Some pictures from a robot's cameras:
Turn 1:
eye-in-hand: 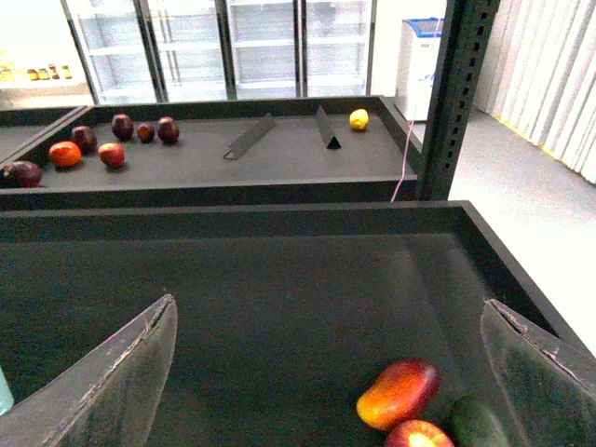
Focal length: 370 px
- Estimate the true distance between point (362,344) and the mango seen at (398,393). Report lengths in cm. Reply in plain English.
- A straight line from point (362,344) to the mango seen at (398,393) would be 12.7 cm long.
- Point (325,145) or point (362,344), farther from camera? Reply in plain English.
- From the camera's viewpoint, the farther of point (325,145) and point (362,344) is point (325,145).
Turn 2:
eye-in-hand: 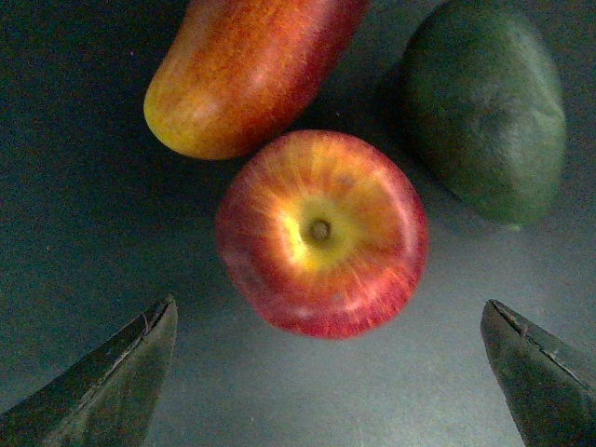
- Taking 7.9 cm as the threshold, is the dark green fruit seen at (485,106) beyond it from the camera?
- yes
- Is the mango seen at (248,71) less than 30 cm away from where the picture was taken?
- yes
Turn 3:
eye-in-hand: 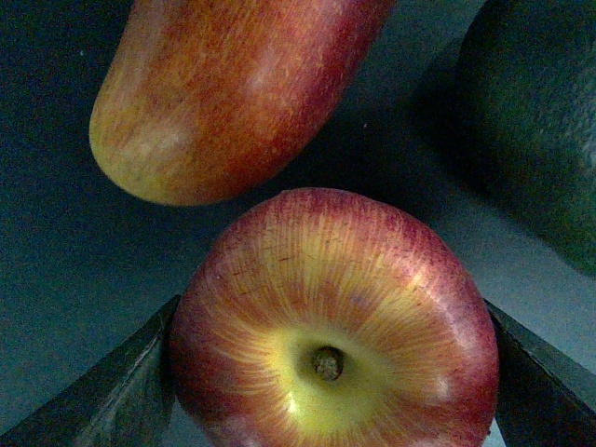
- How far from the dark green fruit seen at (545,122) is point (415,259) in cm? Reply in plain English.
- The distance of point (415,259) from the dark green fruit seen at (545,122) is about 4.2 cm.
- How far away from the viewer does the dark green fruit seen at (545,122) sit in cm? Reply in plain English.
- Seen from the camera, the dark green fruit seen at (545,122) lies at a depth of 7.8 cm.
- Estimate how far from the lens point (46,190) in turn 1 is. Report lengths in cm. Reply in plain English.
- The camera sees point (46,190) in turn 1 at a depth of 88.3 cm.
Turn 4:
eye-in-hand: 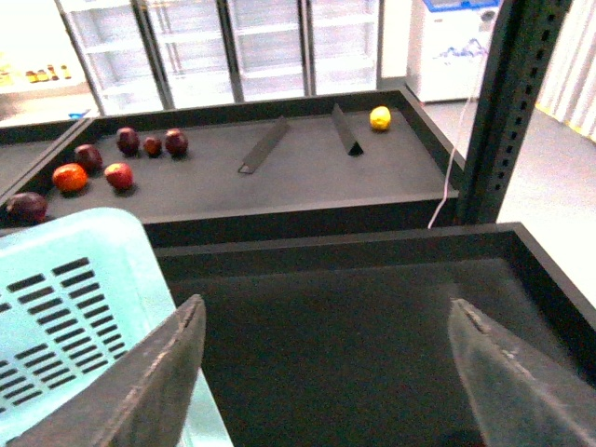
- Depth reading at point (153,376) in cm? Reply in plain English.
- From the lens, point (153,376) is about 6.9 cm away.
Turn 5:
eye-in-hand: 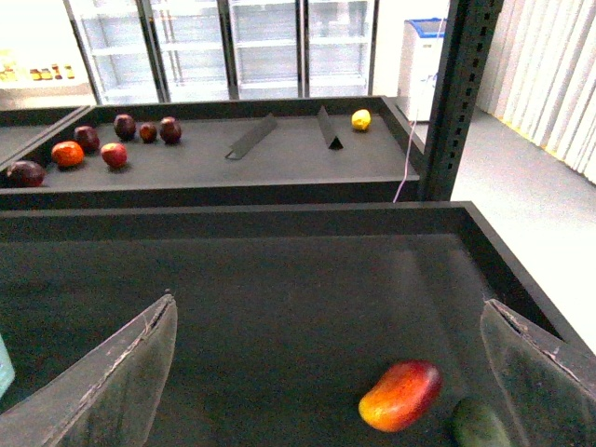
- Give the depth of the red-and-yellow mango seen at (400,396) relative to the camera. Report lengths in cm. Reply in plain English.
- Seen from the camera, the red-and-yellow mango seen at (400,396) lies at a depth of 44.6 cm.
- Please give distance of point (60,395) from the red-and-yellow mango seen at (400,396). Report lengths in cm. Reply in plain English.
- Straight-line distance, point (60,395) to the red-and-yellow mango seen at (400,396): 45.1 cm.
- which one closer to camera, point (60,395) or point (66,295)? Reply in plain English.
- Weighing point (60,395) against point (66,295) for camera distance, the nearer is point (60,395).
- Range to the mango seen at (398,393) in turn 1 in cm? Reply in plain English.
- In camera coordinates, the mango seen at (398,393) in turn 1 has a depth of 45.0 cm.
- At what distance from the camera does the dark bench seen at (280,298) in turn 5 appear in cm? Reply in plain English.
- In camera coordinates, the dark bench seen at (280,298) in turn 5 has a depth of 66.3 cm.
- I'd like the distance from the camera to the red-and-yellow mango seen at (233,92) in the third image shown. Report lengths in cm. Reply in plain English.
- From the lens, the red-and-yellow mango seen at (233,92) in the third image shown is about 8.2 cm away.
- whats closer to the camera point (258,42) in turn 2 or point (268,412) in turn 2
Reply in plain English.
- Between point (268,412) in turn 2 and point (258,42) in turn 2, the nearer to the camera turns out to be point (258,42) in turn 2.
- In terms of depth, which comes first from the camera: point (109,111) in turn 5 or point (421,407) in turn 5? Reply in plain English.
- Between point (109,111) in turn 5 and point (421,407) in turn 5, the one more in the foreground is point (421,407) in turn 5.
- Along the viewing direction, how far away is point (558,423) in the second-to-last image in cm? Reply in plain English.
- The camera is separated from point (558,423) in the second-to-last image by 6.4 cm.
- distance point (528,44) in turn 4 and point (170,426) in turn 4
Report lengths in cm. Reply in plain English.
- distance from point (528,44) in turn 4 to point (170,426) in turn 4 is roughly 63.3 cm
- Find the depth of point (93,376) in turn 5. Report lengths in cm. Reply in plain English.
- Point (93,376) in turn 5 has a depth from the camera of 6.9 cm.
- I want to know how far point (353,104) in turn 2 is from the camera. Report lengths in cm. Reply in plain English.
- The distance between the lens and point (353,104) in turn 2 is 17.7 cm.
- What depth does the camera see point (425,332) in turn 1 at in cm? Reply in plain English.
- Point (425,332) in turn 1 has a depth from the camera of 59.5 cm.
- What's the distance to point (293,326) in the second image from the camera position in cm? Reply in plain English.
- The depth of point (293,326) in the second image is 11.8 cm.
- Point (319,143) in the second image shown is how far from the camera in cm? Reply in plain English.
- The distance from the camera to point (319,143) in the second image shown comes out to 12.0 cm.
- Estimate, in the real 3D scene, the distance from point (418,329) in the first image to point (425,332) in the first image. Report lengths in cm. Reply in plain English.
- Straight-line distance, point (418,329) in the first image to point (425,332) in the first image: 1.1 cm.
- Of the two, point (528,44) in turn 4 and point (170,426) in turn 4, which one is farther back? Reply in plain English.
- Of point (528,44) in turn 4 and point (170,426) in turn 4, the one sitting further away is point (528,44) in turn 4.
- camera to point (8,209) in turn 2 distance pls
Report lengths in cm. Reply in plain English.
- The camera sees point (8,209) in turn 2 at a depth of 18.0 cm.
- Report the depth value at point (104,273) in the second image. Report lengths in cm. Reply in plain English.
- Measured from the camera, point (104,273) in the second image is 18.3 cm away.
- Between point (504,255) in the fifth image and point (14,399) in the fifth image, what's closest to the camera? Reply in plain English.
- Looking at point (504,255) in the fifth image and point (14,399) in the fifth image, the camera sits closer to point (14,399) in the fifth image.
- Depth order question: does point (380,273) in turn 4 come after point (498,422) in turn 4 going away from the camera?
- yes
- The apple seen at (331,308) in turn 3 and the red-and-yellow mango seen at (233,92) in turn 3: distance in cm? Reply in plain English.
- The distance from the apple seen at (331,308) in turn 3 to the red-and-yellow mango seen at (233,92) in turn 3 is 5.1 cm.
